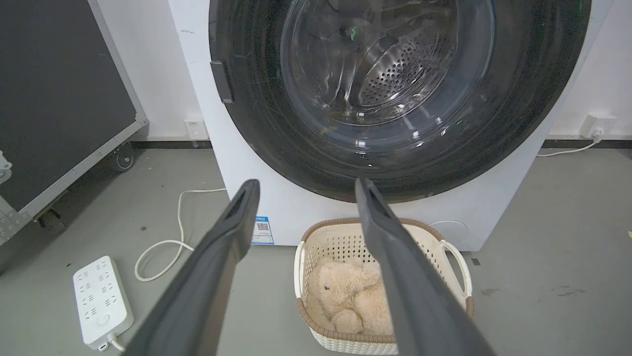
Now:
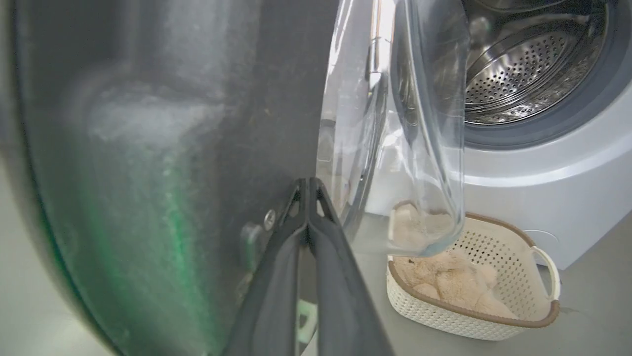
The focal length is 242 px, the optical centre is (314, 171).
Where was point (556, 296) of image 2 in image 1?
[469, 293]
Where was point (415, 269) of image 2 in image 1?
[332, 296]
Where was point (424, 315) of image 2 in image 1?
[347, 347]
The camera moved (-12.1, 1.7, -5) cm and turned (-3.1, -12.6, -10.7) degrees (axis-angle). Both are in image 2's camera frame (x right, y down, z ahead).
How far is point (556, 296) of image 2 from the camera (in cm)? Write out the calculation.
Same point in image 1: (469, 293)
Lens distortion: too large to triangulate
Depth ≈ 39.0 cm
